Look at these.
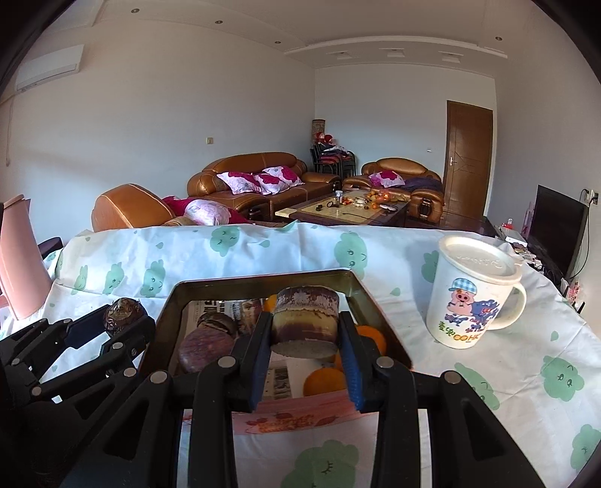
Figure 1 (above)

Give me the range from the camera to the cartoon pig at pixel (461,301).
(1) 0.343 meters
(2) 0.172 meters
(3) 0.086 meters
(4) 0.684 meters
(2) 0.172 meters
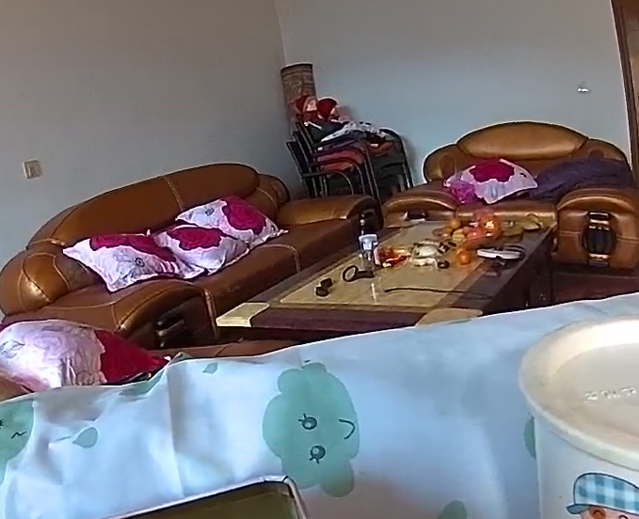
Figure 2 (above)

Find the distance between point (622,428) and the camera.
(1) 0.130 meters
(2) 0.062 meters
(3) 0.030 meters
(1) 0.130 meters
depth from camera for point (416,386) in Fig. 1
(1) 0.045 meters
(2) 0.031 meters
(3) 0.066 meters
(3) 0.066 meters
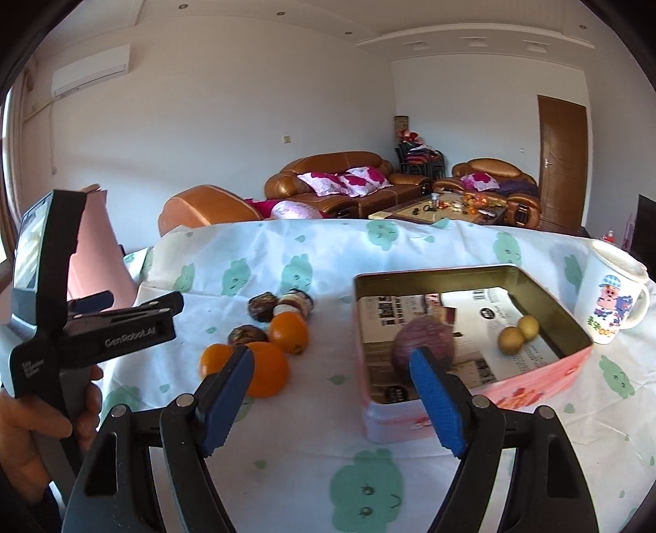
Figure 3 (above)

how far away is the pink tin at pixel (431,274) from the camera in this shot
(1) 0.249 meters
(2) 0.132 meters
(1) 0.249 meters
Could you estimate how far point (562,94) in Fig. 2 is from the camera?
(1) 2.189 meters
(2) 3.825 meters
(2) 3.825 meters
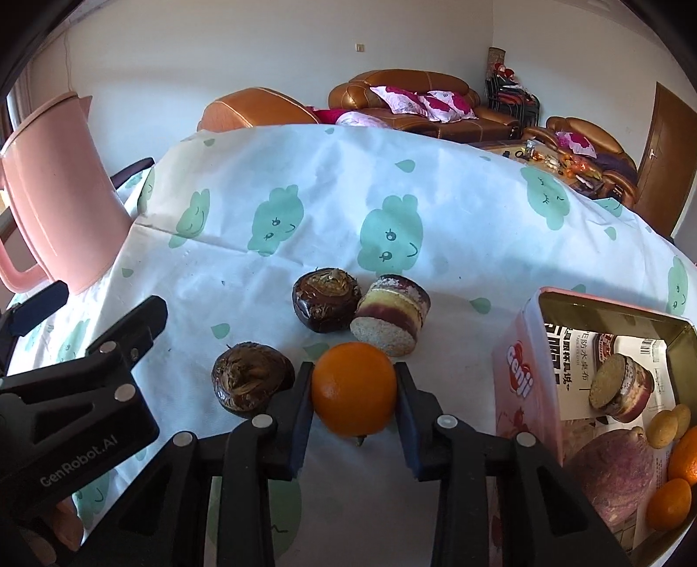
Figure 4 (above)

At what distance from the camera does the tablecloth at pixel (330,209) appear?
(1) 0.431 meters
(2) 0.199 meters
(2) 0.199 meters
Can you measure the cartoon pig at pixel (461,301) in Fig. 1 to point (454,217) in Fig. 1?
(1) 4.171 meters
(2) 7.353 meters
(1) 4.171 meters
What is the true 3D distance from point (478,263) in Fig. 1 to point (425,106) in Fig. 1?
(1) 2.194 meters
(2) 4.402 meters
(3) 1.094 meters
(2) 4.402 meters
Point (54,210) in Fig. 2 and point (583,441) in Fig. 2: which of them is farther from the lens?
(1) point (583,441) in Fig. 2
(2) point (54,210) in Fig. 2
(2) point (54,210) in Fig. 2
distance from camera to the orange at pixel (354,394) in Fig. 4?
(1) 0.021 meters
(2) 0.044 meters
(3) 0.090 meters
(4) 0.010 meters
(3) 0.090 meters
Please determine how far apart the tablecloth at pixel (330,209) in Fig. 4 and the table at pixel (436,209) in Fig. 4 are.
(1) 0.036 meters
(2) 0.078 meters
(2) 0.078 meters
